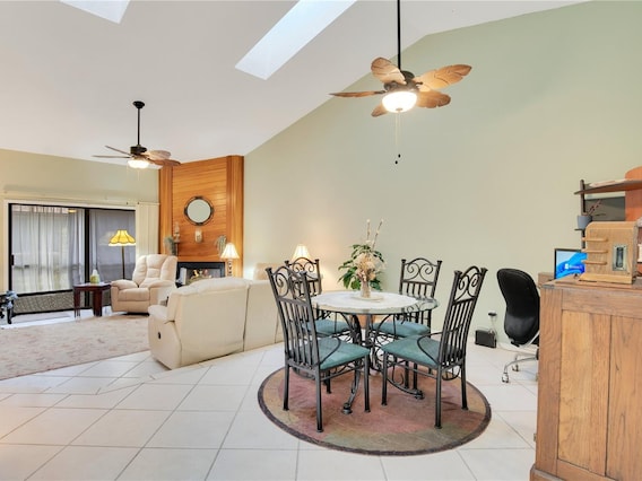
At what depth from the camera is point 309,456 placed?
6.31ft

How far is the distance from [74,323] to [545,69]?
23.7 feet

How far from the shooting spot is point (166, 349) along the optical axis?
335cm

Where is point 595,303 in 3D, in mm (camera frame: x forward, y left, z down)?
(1474, -1158, 266)

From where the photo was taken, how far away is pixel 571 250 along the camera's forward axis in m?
3.27

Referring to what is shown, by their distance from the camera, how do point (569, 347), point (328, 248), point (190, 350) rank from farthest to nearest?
1. point (328, 248)
2. point (190, 350)
3. point (569, 347)

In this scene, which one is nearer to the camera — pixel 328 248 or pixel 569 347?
pixel 569 347

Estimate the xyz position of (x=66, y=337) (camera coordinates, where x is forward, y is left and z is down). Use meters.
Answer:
(4.47, 3.51, 1.33)

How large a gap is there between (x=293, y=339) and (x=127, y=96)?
4272 millimetres

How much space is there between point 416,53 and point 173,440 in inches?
199

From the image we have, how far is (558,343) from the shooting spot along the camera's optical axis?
1.54 m

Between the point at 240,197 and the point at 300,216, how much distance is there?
170 cm

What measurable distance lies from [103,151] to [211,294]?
15.5 feet

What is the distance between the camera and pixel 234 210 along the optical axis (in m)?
6.92

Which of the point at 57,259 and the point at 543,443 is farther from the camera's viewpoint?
the point at 57,259

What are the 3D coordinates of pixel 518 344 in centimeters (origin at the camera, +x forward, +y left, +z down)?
(310, -177, 94)

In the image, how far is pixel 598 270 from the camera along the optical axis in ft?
5.15

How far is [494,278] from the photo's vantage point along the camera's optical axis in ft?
13.3

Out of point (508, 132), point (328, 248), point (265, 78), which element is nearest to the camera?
point (508, 132)

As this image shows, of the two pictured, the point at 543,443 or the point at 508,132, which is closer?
the point at 543,443

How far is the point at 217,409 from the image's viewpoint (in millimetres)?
2429

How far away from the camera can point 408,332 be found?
3039mm

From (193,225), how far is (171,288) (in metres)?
1.77
